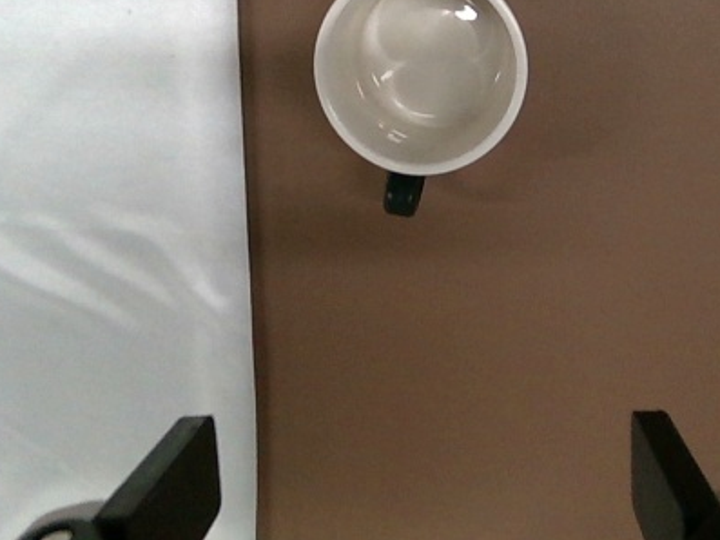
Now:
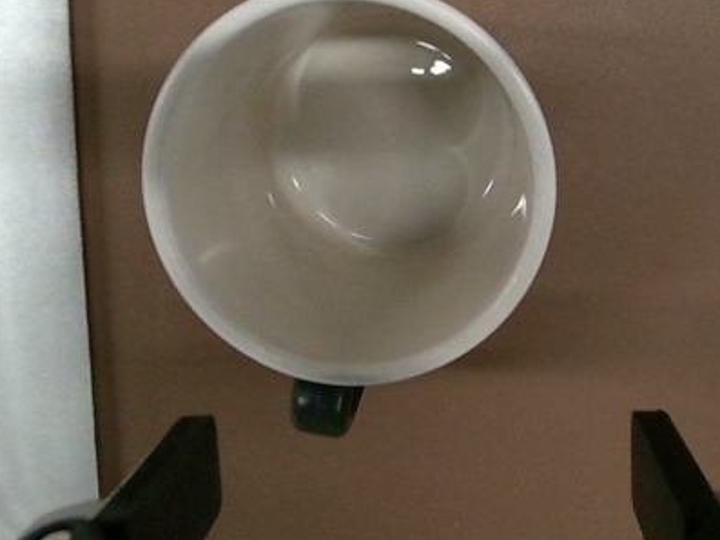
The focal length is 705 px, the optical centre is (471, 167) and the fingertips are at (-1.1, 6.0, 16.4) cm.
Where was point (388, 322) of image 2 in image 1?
[434, 152]
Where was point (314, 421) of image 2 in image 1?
[394, 206]
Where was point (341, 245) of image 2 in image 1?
[404, 119]
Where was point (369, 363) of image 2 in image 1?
[426, 164]
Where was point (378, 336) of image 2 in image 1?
[430, 155]
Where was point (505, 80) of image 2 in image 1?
[505, 19]
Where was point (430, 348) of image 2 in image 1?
[459, 156]
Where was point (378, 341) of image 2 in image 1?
[430, 157]
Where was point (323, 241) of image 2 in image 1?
[394, 117]
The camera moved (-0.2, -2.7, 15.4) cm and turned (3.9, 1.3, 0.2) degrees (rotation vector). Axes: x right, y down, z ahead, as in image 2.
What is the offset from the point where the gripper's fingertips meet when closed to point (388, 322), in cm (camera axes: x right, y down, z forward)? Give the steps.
Match in image 1: (434, 152)
Lens distortion: small
Without the rotation = (434, 152) rotated by (-3.9, -1.3, -0.2) degrees = (418, 200)
Shift in y = 200 - 322 = -122 px
Pixels from centre = 200 - 167 = 33 px
Depth = (focal length × move down - pixels from centre × move ahead) / shift = (705 × (-2.7) - 33 × 15.4) / (-122) = (-1903.5 - 508.2) / (-122) = -2411.7 / (-122) = 19.8 cm
Right of the camera = (x - centre x) × depth / focal length = (388 - 471) × 19.8 / 705 = -2.3 cm
Down from the camera = (y - centre y) × depth / focal length = (322 - 167) × 19.8 / 705 = 4.4 cm
From the fingertips = (right, down, depth) - fingertips = (-2.3, 4.4, 19.8) - (-1.1, 6.0, 16.4) = (-1.2, -1.6, 3.4) cm
Is that point where the fingertips would close? no
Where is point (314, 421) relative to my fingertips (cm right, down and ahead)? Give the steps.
Match in image 1: (394, 206)
Lens distortion: small
Without the rotation = (394, 206) rotated by (-3.9, -1.3, -0.2) degrees = (377, 255)
Shift in y = 255 - 421 = -166 px
Pixels from centre = 255 - 167 = 88 px
Depth = (focal length × move down - pixels from centre × move ahead) / shift = (705 × (-2.7) - 88 × 15.4) / (-166) = (-1903.5 - 1355.2) / (-166) = -3258.7 / (-166) = 19.6 cm
Right of the camera = (x - centre x) × depth / focal length = (314 - 471) × 19.6 / 705 = -4.4 cm
Down from the camera = (y - centre y) × depth / focal length = (421 - 167) × 19.6 / 705 = 7.1 cm
From the fingertips = (right, down, depth) - fingertips = (-4.4, 7.1, 19.6) - (-1.1, 6.0, 16.4) = (-3.3, 1.1, 3.2) cm
Is that point where the fingertips would close? no
